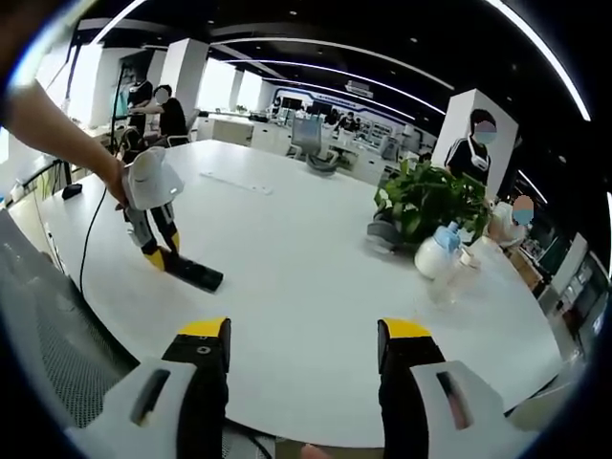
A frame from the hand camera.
The spot at (348, 137) appears at a camera distance of 10 feet.
The spot at (291, 156) appears at a camera distance of 7 feet.
The spot at (233, 136) appears at a camera distance of 10 feet.
The spot at (341, 93) appears at a camera distance of 16 feet.
The spot at (299, 208) appears at a camera distance of 2 feet.
The spot at (432, 133) appears at a camera distance of 15 feet.
As the crow flies, the spot at (348, 137) to the spot at (299, 208) is 10 feet.
